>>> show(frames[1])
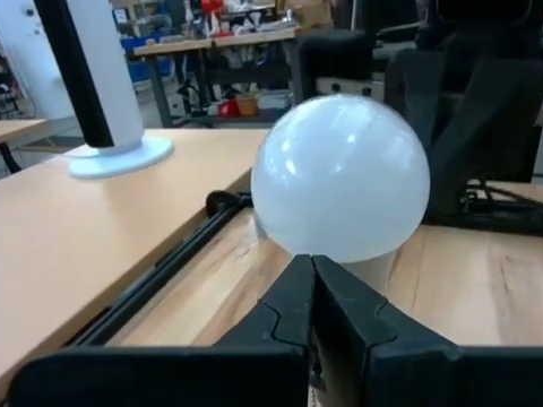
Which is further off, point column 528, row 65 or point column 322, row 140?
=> Point column 528, row 65.
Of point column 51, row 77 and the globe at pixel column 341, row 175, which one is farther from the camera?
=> Point column 51, row 77.
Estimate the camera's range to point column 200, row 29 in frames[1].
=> Roughly 99.3 inches.
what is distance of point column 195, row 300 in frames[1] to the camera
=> Roughly 19.5 inches.
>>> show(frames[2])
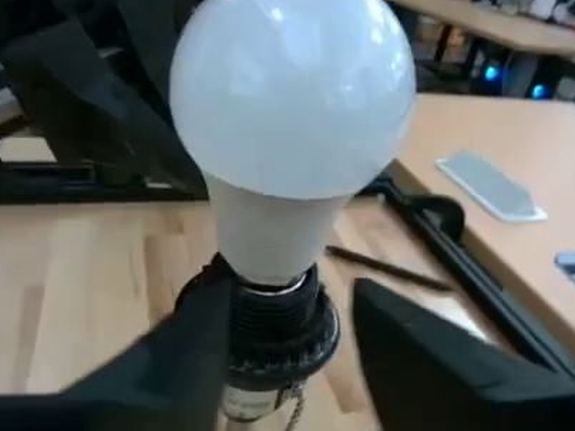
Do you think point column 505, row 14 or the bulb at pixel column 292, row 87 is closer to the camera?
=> The bulb at pixel column 292, row 87.
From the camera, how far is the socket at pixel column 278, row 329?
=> Roughly 5.3 inches.
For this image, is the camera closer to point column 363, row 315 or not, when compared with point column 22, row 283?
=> Yes.
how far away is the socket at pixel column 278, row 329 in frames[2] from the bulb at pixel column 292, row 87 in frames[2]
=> Roughly 2.9 inches.
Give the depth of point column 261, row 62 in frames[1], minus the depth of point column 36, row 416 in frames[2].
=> 105.2 inches.
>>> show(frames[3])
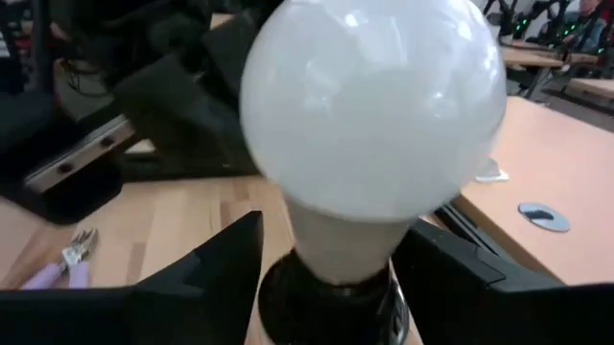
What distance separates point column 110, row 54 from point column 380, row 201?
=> Roughly 5.7 inches.
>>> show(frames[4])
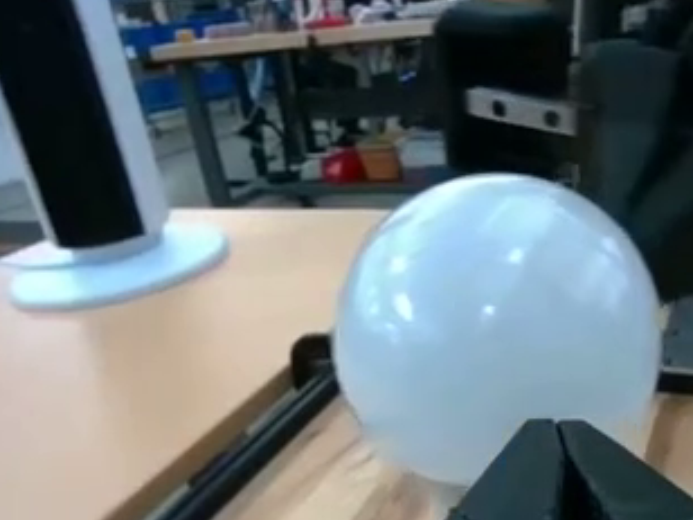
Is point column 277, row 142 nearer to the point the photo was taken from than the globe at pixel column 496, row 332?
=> No.
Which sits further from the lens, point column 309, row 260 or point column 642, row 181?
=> Point column 309, row 260.
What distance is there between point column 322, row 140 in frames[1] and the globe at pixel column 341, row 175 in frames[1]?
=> Roughly 0.5 inches.
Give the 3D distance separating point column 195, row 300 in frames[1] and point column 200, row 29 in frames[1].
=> Roughly 96.4 inches.
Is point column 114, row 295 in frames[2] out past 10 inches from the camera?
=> Yes.
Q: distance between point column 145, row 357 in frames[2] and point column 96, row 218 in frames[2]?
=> Roughly 19.2 inches.
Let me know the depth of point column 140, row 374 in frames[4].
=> Roughly 31.3 inches.
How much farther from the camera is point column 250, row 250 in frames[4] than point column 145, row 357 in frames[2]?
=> 41.7 inches.
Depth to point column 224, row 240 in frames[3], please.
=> Roughly 3.1 inches.
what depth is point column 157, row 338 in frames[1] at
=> Roughly 17.4 inches.
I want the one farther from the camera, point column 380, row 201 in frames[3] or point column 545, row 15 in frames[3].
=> Point column 545, row 15 in frames[3].
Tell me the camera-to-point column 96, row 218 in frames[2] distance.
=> Roughly 20.1 inches.
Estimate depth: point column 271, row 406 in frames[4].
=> Roughly 28.1 inches.
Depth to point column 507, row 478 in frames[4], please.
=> Roughly 3.1 inches.
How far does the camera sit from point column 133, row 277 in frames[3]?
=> Roughly 13.5 inches.
